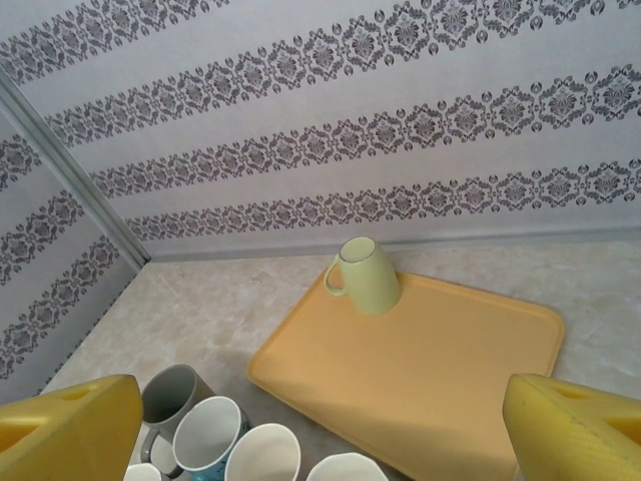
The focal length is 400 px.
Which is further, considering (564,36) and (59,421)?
(564,36)

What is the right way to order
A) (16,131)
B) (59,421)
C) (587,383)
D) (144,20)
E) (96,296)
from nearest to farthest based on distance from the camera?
(59,421), (587,383), (144,20), (16,131), (96,296)

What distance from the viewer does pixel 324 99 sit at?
60.3 cm

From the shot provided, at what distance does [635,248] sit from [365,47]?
46.9 cm

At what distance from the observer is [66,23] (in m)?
0.64

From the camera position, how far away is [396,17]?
0.50m

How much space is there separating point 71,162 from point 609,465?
1009 millimetres

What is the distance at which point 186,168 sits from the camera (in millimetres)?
782

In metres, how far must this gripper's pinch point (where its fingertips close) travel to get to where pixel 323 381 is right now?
0.48

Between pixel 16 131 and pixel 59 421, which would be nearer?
pixel 59 421

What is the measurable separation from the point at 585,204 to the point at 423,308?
0.29 meters

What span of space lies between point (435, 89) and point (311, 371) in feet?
1.42

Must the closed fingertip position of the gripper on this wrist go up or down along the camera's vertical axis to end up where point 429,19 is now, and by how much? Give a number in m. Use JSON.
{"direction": "up", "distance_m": 0.318}

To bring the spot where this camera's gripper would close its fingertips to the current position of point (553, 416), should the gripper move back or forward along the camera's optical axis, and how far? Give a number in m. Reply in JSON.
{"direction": "back", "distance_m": 0.018}

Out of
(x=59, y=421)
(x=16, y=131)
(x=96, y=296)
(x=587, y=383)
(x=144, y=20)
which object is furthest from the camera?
(x=96, y=296)

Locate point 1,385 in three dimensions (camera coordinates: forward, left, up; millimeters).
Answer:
(735, 602, -265)

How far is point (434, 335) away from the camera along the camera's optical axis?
0.55 metres

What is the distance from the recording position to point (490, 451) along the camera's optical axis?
1.360ft

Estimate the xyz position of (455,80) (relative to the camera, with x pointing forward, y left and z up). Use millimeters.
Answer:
(530, -182, 222)

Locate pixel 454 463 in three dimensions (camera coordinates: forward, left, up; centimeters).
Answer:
(41.8, -14.3, -23.4)

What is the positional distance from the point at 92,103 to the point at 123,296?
41.5cm

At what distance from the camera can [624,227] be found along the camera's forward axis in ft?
1.94

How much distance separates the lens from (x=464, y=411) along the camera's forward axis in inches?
17.95

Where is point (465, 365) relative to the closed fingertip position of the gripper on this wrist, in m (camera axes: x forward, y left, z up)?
(0.404, -0.183, -0.117)

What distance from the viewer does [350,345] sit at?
22.85 inches

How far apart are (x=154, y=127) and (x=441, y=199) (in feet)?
1.76

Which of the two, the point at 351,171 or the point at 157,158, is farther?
the point at 157,158
